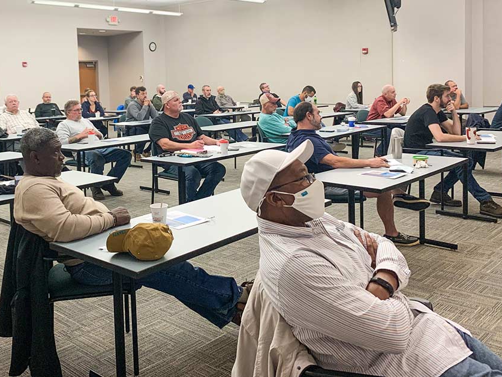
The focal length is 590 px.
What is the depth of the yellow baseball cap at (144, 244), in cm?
220.1
